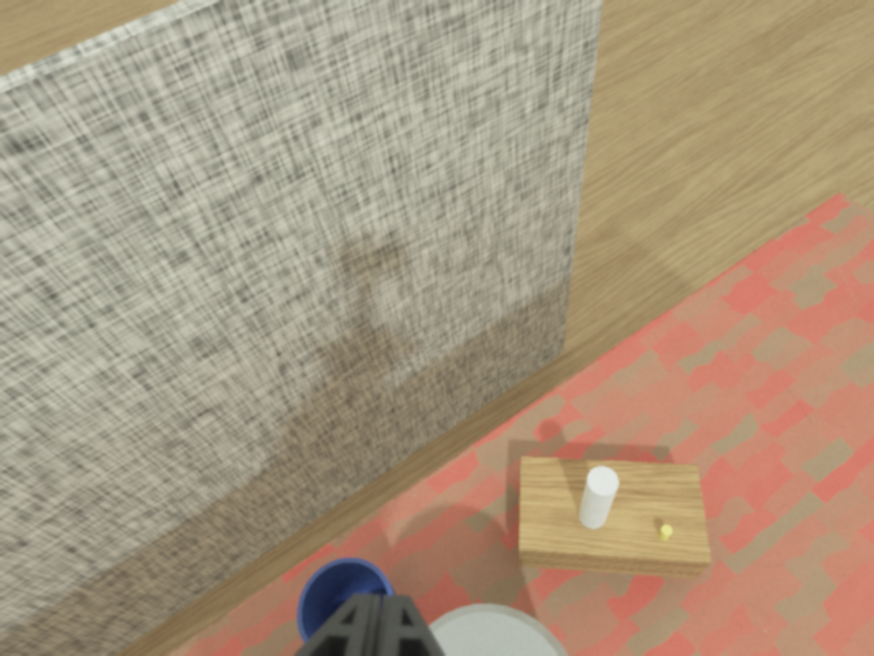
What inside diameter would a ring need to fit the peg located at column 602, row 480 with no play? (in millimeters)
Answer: 15
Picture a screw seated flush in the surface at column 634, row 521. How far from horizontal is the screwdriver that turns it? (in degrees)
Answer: 90
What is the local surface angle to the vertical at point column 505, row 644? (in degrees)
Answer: 90
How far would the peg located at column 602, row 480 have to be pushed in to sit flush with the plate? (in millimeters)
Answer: 53
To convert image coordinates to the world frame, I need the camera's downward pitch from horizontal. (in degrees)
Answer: 55
